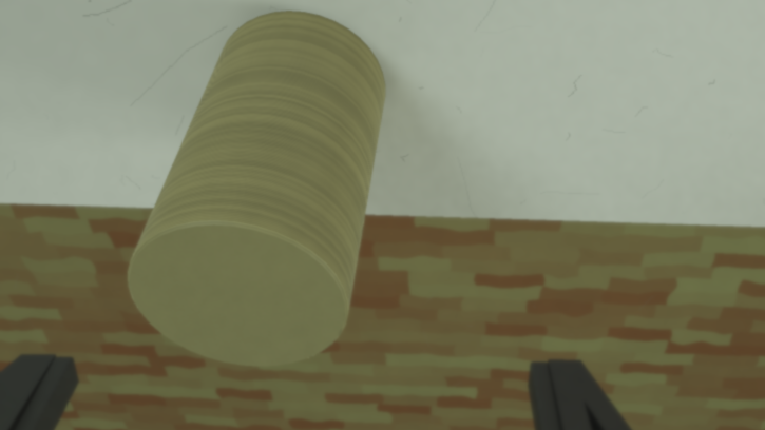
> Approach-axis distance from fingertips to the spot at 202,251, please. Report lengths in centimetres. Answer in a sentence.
Along the tool axis, the spot at 202,251 sits beyond the tool tip by 7.8 cm.
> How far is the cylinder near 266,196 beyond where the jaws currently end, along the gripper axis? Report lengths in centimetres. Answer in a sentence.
The forward offset of the cylinder near 266,196 from the gripper's fingertips along the gripper's pointing direction is 8.5 cm.
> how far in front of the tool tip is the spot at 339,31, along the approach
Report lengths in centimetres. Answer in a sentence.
Moving straight along its axis, the tool tip reaches the level of the spot at 339,31 after 15.8 cm.
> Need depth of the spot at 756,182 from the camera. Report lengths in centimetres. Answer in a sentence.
The camera sees the spot at 756,182 at a depth of 28.7 cm.
